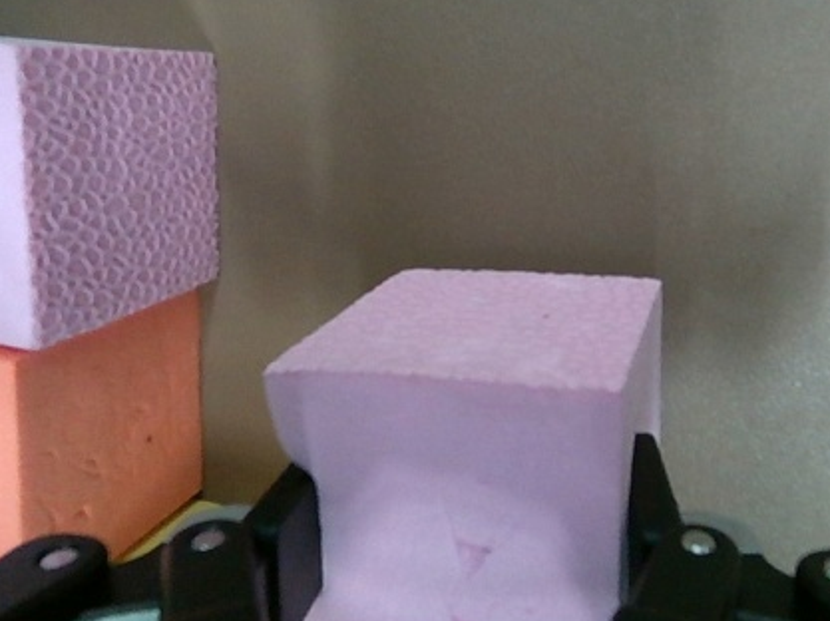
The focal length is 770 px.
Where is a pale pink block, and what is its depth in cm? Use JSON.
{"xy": [54, 164], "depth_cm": 15.0}
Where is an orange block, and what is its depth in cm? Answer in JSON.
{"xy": [76, 434], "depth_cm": 16.8}
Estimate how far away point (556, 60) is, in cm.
17.6
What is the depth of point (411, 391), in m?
0.120
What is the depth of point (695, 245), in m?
0.175
